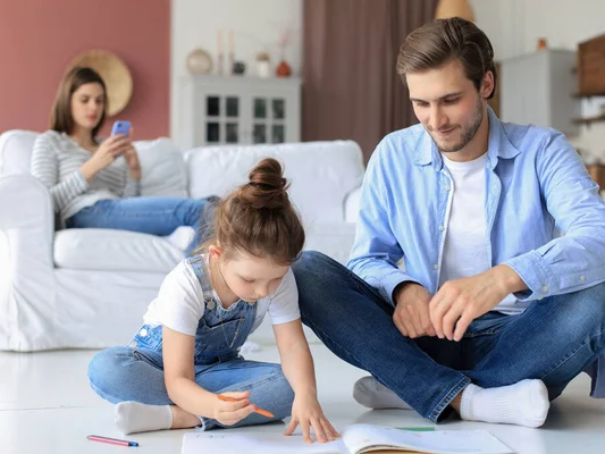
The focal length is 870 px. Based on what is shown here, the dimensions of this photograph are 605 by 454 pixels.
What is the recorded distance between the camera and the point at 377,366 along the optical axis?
1.69 meters

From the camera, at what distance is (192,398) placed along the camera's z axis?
153cm

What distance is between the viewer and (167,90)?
6.35 metres

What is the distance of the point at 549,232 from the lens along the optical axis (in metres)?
1.77

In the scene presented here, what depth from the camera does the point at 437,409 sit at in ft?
5.57

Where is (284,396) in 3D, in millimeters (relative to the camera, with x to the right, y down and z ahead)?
(-35, 327, 1685)

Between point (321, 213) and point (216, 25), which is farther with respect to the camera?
point (216, 25)

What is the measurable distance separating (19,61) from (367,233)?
479 centimetres

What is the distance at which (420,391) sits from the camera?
5.54 feet

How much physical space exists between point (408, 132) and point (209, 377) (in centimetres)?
66

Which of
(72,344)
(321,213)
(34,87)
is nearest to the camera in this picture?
(72,344)

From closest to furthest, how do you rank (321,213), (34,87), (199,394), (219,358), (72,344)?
(199,394), (219,358), (72,344), (321,213), (34,87)

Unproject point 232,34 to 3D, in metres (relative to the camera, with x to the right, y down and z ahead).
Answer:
(-0.52, -1.44, 6.51)

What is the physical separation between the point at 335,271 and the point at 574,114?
5.07m

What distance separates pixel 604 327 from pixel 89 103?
233 centimetres

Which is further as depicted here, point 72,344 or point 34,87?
point 34,87

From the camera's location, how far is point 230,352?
1820mm

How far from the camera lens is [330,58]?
666 centimetres

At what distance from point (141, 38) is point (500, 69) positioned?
9.20 feet

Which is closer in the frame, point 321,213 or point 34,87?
point 321,213

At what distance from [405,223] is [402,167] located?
0.39 ft

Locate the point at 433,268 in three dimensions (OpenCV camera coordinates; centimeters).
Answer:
(26, 8, 176)

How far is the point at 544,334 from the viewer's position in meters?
1.65
